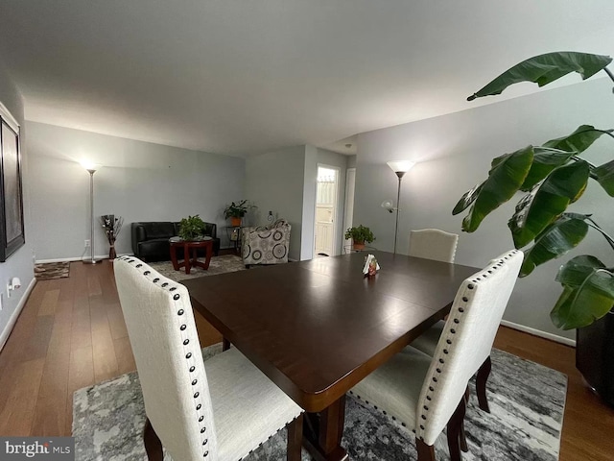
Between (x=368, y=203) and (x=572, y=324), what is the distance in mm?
3078

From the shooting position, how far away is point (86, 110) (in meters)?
3.49

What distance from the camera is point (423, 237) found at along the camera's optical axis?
256cm

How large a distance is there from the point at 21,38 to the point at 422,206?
4.16m

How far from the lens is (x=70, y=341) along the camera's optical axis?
2123 mm

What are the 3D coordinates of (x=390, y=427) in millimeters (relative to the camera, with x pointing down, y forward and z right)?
(1090, 1408, 464)

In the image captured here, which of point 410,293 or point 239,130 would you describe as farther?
point 239,130

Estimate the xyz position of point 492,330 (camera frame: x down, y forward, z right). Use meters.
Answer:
(0.46, 1.17, 0.85)

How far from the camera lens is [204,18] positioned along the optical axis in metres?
1.65

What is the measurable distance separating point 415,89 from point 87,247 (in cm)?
592

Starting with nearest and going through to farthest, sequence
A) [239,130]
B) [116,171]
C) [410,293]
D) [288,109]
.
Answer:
[410,293], [288,109], [239,130], [116,171]

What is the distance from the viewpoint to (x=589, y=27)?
5.38 feet

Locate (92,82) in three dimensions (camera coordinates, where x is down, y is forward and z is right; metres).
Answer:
(-1.51, 2.60, -2.19)

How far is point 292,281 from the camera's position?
4.89 feet

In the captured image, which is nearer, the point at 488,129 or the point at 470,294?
the point at 470,294

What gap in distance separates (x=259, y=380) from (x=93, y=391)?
1.31 m

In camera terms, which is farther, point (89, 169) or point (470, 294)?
point (89, 169)

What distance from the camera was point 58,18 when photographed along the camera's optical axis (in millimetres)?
1706

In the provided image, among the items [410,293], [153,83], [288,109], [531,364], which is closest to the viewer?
[410,293]

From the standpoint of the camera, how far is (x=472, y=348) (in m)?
0.92

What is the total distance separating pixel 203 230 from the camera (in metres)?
4.74

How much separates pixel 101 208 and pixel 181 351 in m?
5.64

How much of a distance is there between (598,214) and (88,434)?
3.94 meters
